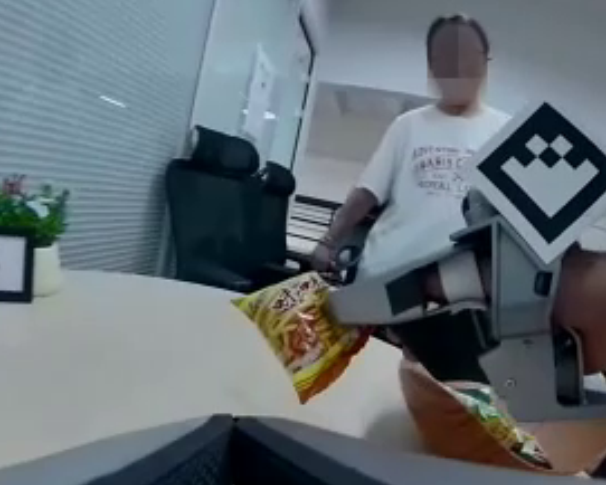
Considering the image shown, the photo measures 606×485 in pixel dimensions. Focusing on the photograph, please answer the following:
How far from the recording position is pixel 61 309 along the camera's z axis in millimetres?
393

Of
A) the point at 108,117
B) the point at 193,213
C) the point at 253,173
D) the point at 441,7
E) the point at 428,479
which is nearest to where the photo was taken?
the point at 428,479

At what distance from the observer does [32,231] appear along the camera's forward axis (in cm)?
37.9

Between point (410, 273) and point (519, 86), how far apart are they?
3.413m

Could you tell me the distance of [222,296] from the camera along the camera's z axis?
2.107 feet

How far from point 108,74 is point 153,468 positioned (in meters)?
0.935

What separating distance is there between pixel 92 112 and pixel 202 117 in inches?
22.53

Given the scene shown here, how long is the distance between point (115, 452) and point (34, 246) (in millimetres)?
461

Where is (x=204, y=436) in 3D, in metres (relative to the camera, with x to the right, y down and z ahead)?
(-0.026, 0.056, 0.085)

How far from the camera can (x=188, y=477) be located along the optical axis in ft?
0.228

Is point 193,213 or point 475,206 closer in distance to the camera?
point 475,206

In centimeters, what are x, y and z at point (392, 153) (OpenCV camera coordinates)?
(29.9, -29.4, 112.0)

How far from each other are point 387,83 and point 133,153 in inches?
103.51

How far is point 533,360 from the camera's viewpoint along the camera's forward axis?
0.165 meters

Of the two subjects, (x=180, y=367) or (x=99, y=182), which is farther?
(x=99, y=182)

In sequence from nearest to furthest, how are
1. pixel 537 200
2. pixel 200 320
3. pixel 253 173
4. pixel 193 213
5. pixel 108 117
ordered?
pixel 537 200, pixel 200 320, pixel 108 117, pixel 193 213, pixel 253 173

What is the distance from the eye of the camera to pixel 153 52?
86.5 centimetres

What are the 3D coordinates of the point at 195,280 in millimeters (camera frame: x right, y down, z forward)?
(-294, 105, 893)

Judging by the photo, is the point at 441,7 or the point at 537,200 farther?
the point at 441,7

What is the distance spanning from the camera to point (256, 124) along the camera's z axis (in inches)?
71.98

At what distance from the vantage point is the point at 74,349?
0.314 meters

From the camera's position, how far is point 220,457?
0.087m

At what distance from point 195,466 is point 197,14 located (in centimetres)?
132.8
